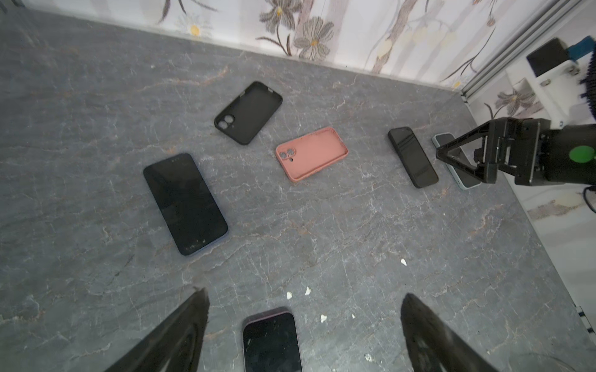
Input: Is the pink phone case at <315, 150> wider than a width of 3.2 centimetres?
Output: Yes.
Input: Is the black phone case at <253, 107> less than 6 centimetres wide from edge to edge?
Output: No.
